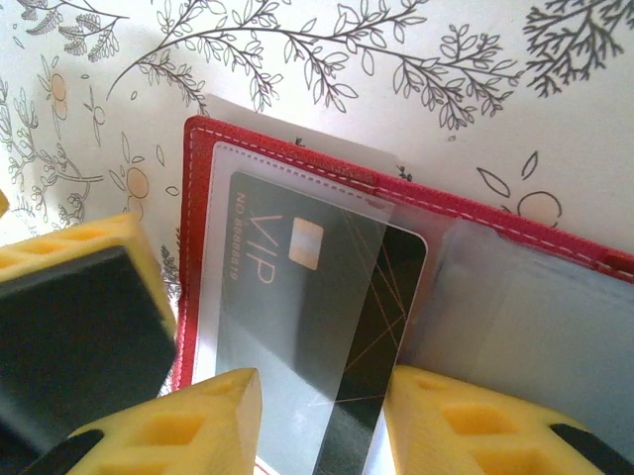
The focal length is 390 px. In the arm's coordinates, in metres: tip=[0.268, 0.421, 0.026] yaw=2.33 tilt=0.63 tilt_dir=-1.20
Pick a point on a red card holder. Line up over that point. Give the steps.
Red card holder: pixel (298, 163)
Where the gripper would land: (340, 370)
Error right in the image ≈ -0.011 m
Error up in the image ≈ 0.052 m
Image right, in the arm's axes = (cos(yaw), sin(yaw)) = (cos(2.33), sin(2.33)) = (-0.688, 0.725)
Image up, in the arm's axes = (-sin(yaw), cos(yaw)) = (-0.725, -0.688)
Move = error right × image right + error up × image up = -0.011 × (-0.688, 0.725) + 0.052 × (-0.725, -0.688) = (-0.030, -0.044) m
Goal = tip + move = (0.268, 0.421) + (-0.030, -0.044) = (0.238, 0.377) m
Distance to move = √((-0.030)² + (-0.044)²) = 0.053 m
Already lined up (within 0.02 m)? 0.053 ≥ 0.02, so no
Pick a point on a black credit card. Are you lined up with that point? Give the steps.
Black credit card: pixel (327, 287)
Where the gripper would land: (340, 370)
Error right in the image ≈ -0.004 m
Error up in the image ≈ 0.022 m
Image right, in the arm's axes = (cos(yaw), sin(yaw)) = (cos(2.33), sin(2.33)) = (-0.688, 0.725)
Image up, in the arm's axes = (-sin(yaw), cos(yaw)) = (-0.725, -0.688)
Move = error right × image right + error up × image up = -0.004 × (-0.688, 0.725) + 0.022 × (-0.725, -0.688) = (-0.013, -0.018) m
Goal = tip + move = (0.268, 0.421) + (-0.013, -0.018) = (0.255, 0.403) m
Distance to move = √((-0.013)² + (-0.018)²) = 0.022 m
Lined up (within 0.02 m)? 0.022 ≥ 0.02, so no
